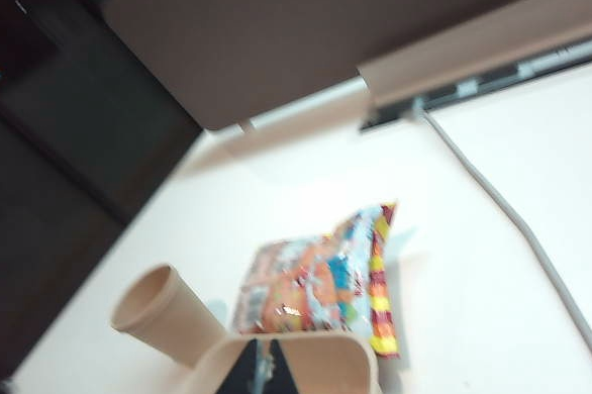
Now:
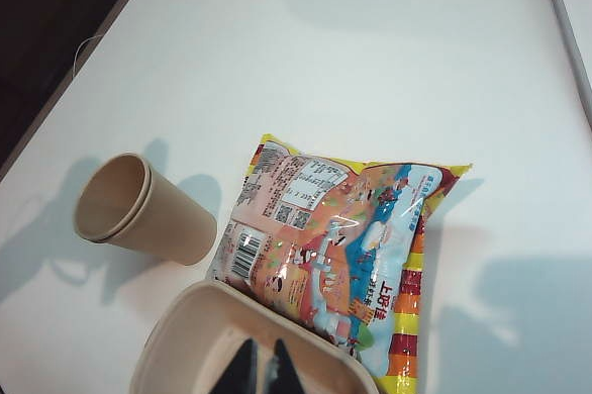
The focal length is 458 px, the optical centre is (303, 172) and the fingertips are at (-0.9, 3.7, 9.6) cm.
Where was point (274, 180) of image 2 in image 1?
[270, 254]
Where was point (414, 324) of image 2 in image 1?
[386, 305]
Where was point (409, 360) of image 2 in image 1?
[387, 326]
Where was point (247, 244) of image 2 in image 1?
[256, 298]
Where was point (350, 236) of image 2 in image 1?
[329, 256]
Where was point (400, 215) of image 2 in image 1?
[359, 232]
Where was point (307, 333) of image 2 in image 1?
[309, 332]
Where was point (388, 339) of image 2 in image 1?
[368, 311]
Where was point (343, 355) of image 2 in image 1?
[339, 332]
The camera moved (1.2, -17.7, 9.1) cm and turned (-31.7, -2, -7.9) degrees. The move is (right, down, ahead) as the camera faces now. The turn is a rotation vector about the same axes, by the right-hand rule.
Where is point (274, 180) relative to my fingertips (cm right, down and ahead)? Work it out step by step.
Same point in image 1: (270, 254)
Lens distortion: small
With the camera's turn undone = (270, 254) rotated by (31.7, 2, 7.9) degrees = (292, -13)
Shift in y = -13 - 180 = -193 px
Pixels from centre = -13 - 172 = -185 px
Depth = (focal length * move down - pixels from centre * move ahead) / shift = (458 * (-17.7) - (-185) * 9.1) / (-193) = (-8106.6 - (-1683.5)) / (-193) = -6423.1 / (-193) = 33.3 cm
Right of the camera = (x - centre x) * depth / focal length = (274 - 303) * 33.3 / 458 = -2.1 cm
Down from the camera = (y - centre y) * depth / focal length = (180 - 172) * 33.3 / 458 = 0.6 cm
From the fingertips = (right, down, depth) - fingertips = (-2.1, 0.6, 33.3) - (-0.9, 3.7, 9.6) = (-1.2, -3.1, 23.7) cm
Between the fingers? no
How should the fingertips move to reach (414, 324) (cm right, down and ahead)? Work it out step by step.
Same point in image 1: (386, 305)
Lens distortion: small
With the camera's turn undone = (386, 305) rotated by (31.7, 2, 7.9) degrees = (401, 57)
Shift in y = 57 - 324 = -267 px
Pixels from centre = 57 - 172 = -115 px
Depth = (focal length * move down - pixels from centre * move ahead) / shift = (458 * (-17.7) - (-115) * 9.1) / (-267) = (-8106.6 - (-1046.5)) / (-267) = -7060.1 / (-267) = 26.4 cm
Right of the camera = (x - centre x) * depth / focal length = (414 - 303) * 26.4 / 458 = 6.4 cm
Down from the camera = (y - centre y) * depth / focal length = (324 - 172) * 26.4 / 458 = 8.8 cm
From the fingertips = (right, down, depth) - fingertips = (6.4, 8.8, 26.4) - (-0.9, 3.7, 9.6) = (7.3, 5.1, 16.8) cm
Between the fingers? no
